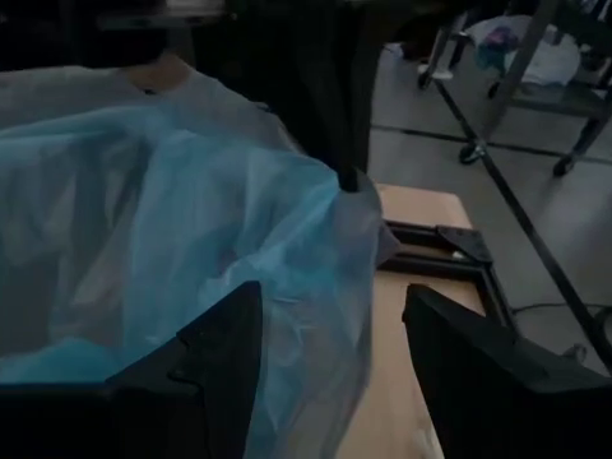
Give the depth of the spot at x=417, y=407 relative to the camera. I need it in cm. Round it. Around 37 cm
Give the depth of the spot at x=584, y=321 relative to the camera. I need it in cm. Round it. Around 156 cm
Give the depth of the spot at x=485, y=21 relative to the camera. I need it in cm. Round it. Around 278 cm
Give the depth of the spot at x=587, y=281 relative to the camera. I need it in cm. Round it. Around 174 cm
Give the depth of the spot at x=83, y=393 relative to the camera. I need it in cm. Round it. Around 3 cm
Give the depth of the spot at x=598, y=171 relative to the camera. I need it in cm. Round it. Around 256 cm
